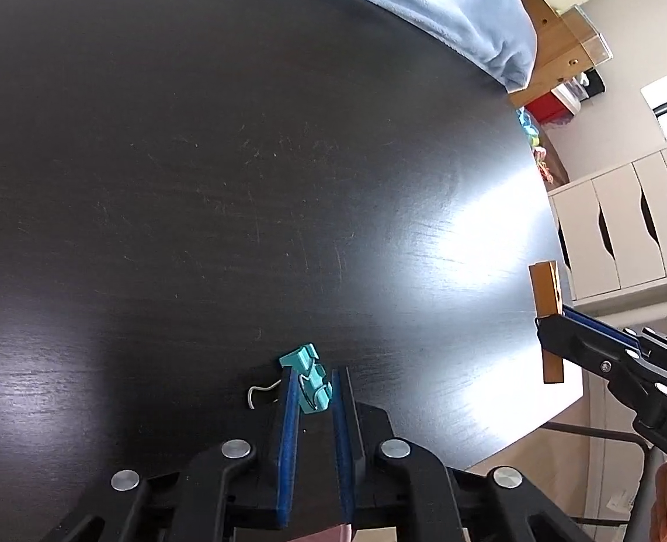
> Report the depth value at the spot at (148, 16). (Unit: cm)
14.6 cm.
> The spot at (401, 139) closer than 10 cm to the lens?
No.
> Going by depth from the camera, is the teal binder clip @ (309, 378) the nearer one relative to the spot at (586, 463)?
Yes.
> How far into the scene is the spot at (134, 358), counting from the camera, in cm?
11.0 cm.
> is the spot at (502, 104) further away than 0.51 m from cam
No.
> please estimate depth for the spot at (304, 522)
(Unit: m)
0.124 m.
